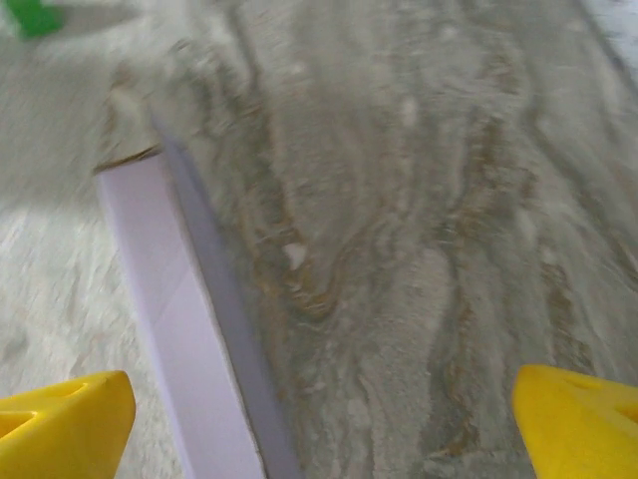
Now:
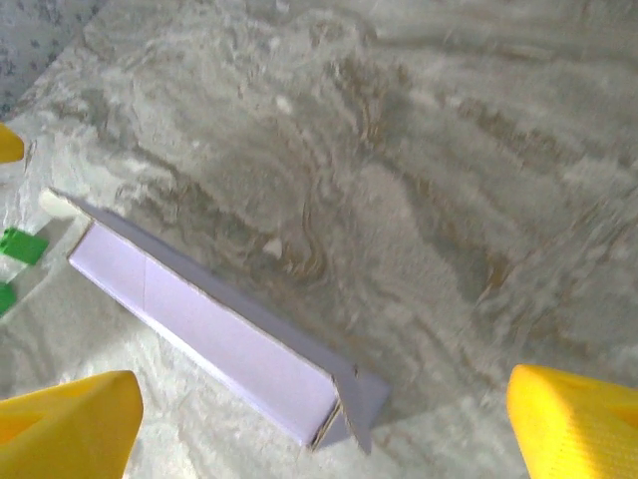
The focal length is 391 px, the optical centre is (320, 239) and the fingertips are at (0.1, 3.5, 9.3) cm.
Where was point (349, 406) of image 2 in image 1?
out of view
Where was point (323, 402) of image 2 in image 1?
out of view
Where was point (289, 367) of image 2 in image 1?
out of view
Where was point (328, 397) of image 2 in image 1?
out of view
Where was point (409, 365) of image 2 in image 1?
[332, 467]
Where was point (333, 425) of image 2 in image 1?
out of view
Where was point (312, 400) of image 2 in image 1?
out of view
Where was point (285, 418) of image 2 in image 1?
out of view
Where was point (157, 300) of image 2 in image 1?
[172, 325]
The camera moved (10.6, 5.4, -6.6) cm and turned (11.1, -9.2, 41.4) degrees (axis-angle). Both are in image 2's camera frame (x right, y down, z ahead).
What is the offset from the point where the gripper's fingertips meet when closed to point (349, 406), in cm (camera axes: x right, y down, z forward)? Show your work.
Match in image 1: out of view, so can't triangulate
Depth ≈ 15.4 cm
Right of the camera = (x - centre x) × depth / focal length = (349 - 320) × 15.4 / 391 = 1.1 cm
Down from the camera = (y - centre y) × depth / focal length = (406 - 239) × 15.4 / 391 = 6.6 cm
Offset = (right, down, depth) - fingertips = (1.1, 6.6, 15.4) - (0.1, 3.5, 9.3) = (1.0, 3.1, 6.1) cm
Between the fingers? no
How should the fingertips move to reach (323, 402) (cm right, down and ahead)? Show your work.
Match in image 1: out of view, so can't triangulate
Depth ≈ 17.5 cm
Right of the camera = (x - centre x) × depth / focal length = (323 - 320) × 17.5 / 391 = 0.1 cm
Down from the camera = (y - centre y) × depth / focal length = (402 - 239) × 17.5 / 391 = 7.3 cm
Offset = (right, down, depth) - fingertips = (0.1, 7.3, 17.5) - (0.1, 3.5, 9.3) = (0.0, 3.8, 8.2) cm
Between the fingers? no
